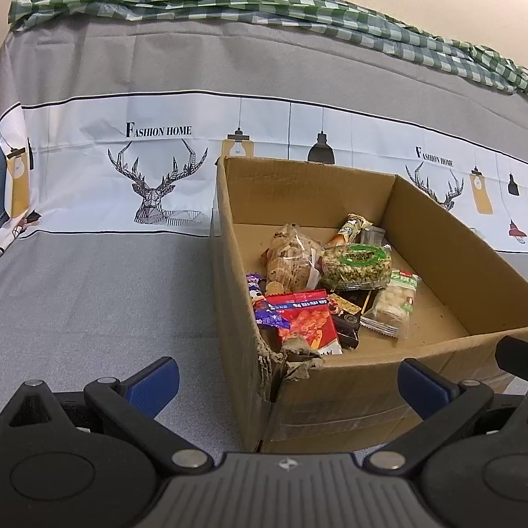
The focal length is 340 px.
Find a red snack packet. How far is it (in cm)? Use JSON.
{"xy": [305, 309], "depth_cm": 32.5}
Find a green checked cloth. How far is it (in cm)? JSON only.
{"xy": [255, 1], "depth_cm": 49.4}
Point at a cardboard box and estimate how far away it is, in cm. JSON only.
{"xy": [471, 299], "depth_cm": 36.5}
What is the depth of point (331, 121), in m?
0.64
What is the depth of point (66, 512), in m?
0.04
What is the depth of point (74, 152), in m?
0.50
